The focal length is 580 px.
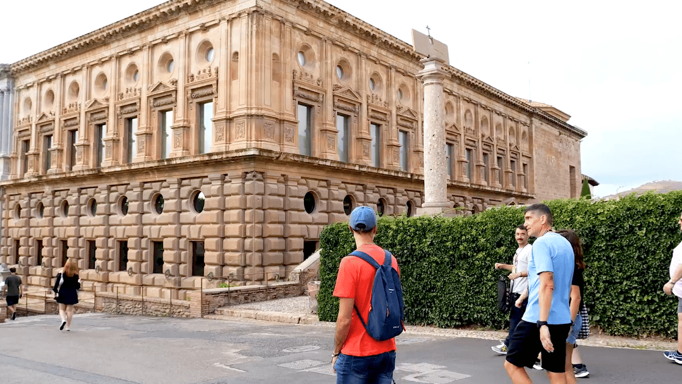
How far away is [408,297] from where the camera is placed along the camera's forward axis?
12275 mm

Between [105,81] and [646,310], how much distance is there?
26.2 meters

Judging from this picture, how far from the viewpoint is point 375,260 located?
4.14 m

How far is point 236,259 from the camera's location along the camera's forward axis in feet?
69.4

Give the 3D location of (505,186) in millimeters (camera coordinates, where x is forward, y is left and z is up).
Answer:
(39447, -11352, 350)

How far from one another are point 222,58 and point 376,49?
324 inches

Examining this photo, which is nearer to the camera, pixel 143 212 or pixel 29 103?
pixel 143 212

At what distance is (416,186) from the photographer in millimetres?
29412

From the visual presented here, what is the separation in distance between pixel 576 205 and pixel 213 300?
36.7ft

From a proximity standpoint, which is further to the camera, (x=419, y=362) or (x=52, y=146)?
(x=52, y=146)

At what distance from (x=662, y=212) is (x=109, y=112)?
24712 millimetres

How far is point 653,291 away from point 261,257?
14.5 meters

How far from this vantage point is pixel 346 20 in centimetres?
2543

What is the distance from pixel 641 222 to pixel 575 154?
46.5 m

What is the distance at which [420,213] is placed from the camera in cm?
1784

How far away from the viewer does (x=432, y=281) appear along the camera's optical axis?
11919 mm

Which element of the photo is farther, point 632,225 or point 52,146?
point 52,146

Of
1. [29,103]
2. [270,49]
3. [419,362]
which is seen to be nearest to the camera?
[419,362]

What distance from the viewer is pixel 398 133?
94.9 feet

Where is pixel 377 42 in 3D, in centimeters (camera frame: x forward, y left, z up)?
(2755, -176, 715)

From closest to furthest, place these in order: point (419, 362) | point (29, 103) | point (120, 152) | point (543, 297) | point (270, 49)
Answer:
point (543, 297) → point (419, 362) → point (270, 49) → point (120, 152) → point (29, 103)

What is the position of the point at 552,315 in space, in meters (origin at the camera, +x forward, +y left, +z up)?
(4.69, -1.74, -1.02)

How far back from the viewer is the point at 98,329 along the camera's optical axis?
1451 centimetres
